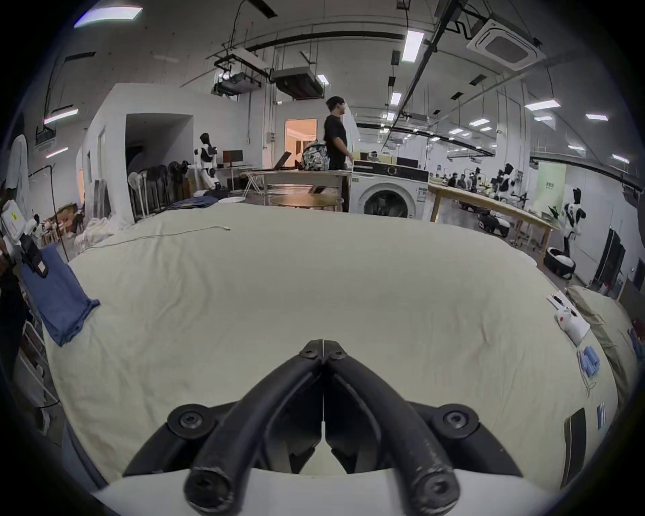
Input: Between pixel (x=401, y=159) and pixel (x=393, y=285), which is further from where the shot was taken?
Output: pixel (x=401, y=159)
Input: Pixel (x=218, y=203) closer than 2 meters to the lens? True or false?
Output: true
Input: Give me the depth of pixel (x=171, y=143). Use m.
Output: 3.60
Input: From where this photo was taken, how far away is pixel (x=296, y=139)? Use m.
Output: 6.02
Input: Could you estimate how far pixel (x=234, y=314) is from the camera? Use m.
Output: 0.30
